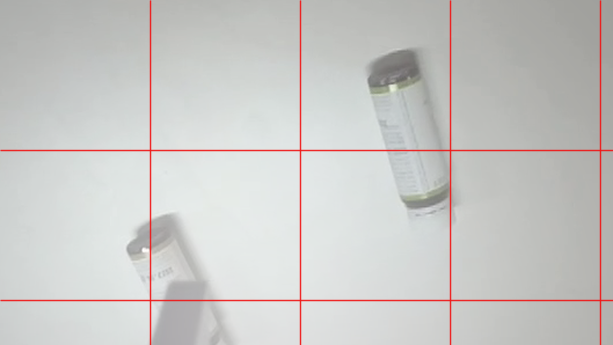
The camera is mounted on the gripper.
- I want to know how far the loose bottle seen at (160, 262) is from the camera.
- 40.9 cm
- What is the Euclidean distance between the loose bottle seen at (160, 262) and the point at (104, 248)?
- 3.7 cm
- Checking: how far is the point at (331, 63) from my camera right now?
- 39.9 cm
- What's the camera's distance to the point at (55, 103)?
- 40.7 cm
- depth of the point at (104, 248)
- 42.8 cm
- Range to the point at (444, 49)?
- 39.7 cm
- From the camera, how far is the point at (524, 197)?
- 41.5 cm
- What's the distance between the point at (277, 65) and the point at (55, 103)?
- 10.9 cm
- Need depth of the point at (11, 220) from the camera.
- 42.5 cm
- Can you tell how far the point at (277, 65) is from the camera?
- 40.0 cm
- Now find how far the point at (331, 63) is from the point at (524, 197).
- 11.4 cm
